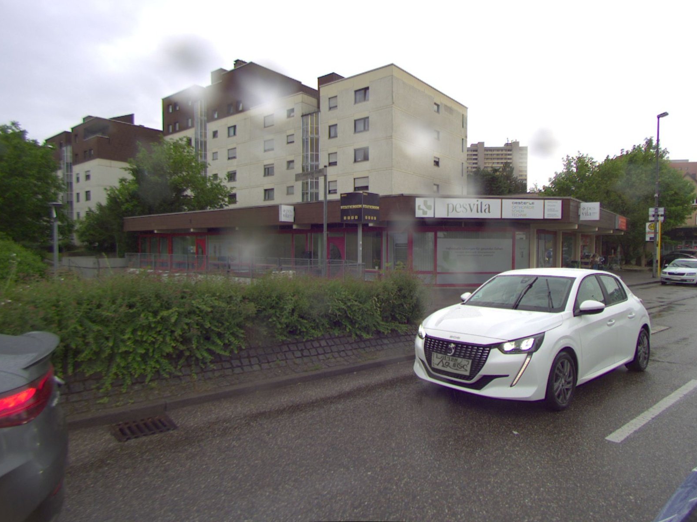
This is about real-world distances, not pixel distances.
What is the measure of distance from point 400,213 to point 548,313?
46.5 ft

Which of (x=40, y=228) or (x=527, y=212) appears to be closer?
(x=527, y=212)

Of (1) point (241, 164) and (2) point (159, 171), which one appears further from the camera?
(1) point (241, 164)

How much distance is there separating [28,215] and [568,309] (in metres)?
49.0

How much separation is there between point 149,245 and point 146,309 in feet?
112

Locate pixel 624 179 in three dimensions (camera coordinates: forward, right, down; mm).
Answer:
(38015, 24743, -7063)

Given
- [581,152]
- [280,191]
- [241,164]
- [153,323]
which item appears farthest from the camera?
[241,164]

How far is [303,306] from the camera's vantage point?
20.7 ft

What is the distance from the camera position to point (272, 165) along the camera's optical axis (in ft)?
162

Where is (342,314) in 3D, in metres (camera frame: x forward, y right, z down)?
(6.95, -0.10, 0.83)

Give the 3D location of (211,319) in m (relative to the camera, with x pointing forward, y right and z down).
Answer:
(5.51, -1.72, 0.70)

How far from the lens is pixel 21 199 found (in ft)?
115

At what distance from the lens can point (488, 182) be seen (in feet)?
210

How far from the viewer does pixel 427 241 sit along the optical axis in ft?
65.6

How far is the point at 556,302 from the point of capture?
5727 mm

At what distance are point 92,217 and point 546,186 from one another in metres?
53.9

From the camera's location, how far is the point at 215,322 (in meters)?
5.49

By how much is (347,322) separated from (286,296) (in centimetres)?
124

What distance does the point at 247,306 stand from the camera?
5.77 metres

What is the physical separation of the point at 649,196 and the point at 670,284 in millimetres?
22834

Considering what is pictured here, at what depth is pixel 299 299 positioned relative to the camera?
6.31m

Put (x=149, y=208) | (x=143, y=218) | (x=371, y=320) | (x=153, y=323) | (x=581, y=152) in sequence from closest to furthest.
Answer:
(x=153, y=323) < (x=371, y=320) < (x=143, y=218) < (x=149, y=208) < (x=581, y=152)

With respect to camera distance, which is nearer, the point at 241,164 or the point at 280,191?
the point at 280,191
